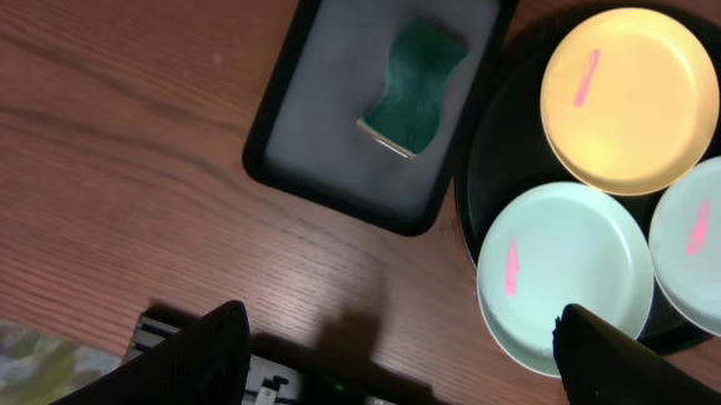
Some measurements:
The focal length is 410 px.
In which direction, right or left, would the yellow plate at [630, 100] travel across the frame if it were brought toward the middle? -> left
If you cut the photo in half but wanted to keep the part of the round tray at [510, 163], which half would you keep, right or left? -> right
